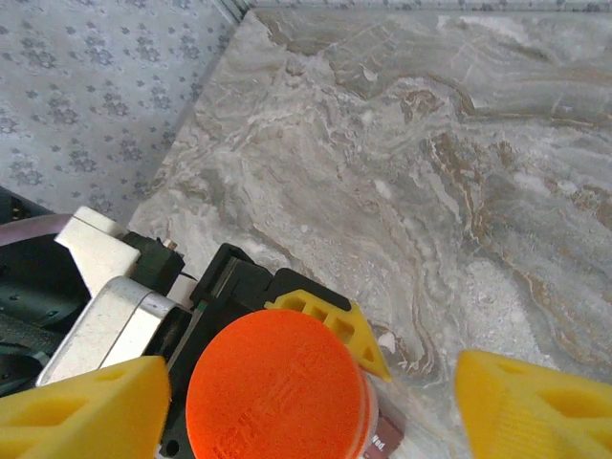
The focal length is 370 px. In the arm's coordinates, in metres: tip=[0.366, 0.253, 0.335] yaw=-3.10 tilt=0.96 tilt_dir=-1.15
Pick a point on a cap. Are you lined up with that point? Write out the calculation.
Cap: pixel (273, 397)
Spot straight below the gripper: (323, 372)
Gap right in the image ≈ -0.013 m
Gap up in the image ≈ -0.006 m
Image right, in the arm's axes = (cos(yaw), sin(yaw)) = (cos(-3.10), sin(-3.10)) = (-0.999, -0.042)
Image up, in the arm's axes = (-sin(yaw), cos(yaw)) = (0.042, -0.999)
Move = gap right × image right + gap up × image up = -0.013 × (-0.999, -0.042) + (-0.006) × (0.042, -0.999) = (0.013, 0.007) m
New position = tip + move = (0.366, 0.253) + (0.013, 0.007) = (0.379, 0.260) m
Distance to move = √(0.013² + 0.007²) = 0.015 m
Lined up (within 0.02 m)? 0.015 < 0.02, so yes
